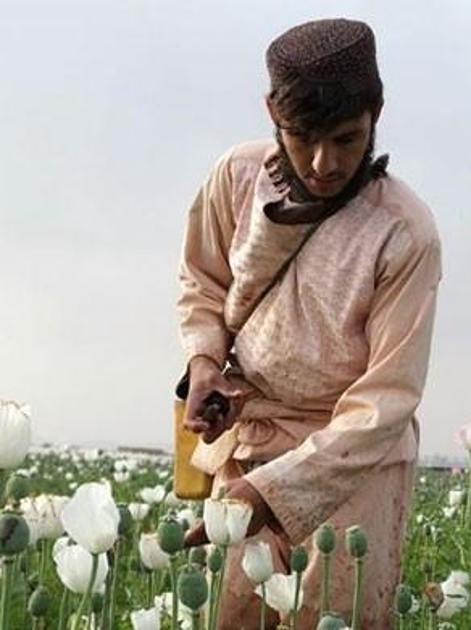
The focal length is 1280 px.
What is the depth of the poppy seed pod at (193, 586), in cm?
207.2
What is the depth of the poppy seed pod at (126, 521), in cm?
227.0
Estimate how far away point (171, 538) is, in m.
2.234
